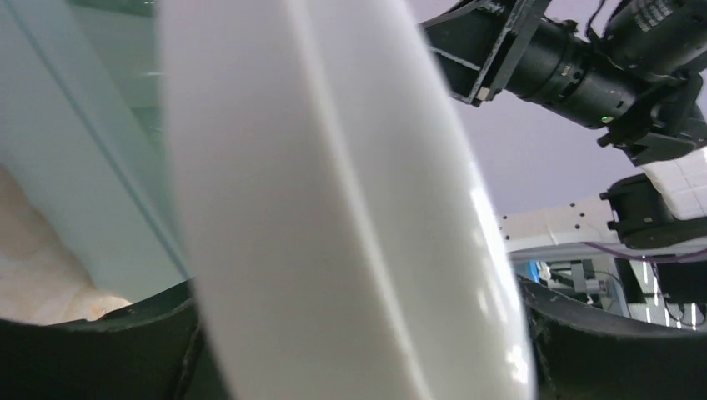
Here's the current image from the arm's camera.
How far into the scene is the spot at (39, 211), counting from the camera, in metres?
about 0.209 metres

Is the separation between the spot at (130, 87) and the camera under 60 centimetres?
yes

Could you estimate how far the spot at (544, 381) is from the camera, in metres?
about 0.072 metres

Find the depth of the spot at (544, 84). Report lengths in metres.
about 0.269 metres

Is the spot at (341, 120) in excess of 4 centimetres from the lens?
yes

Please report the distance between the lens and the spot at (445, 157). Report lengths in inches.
about 2.6 inches

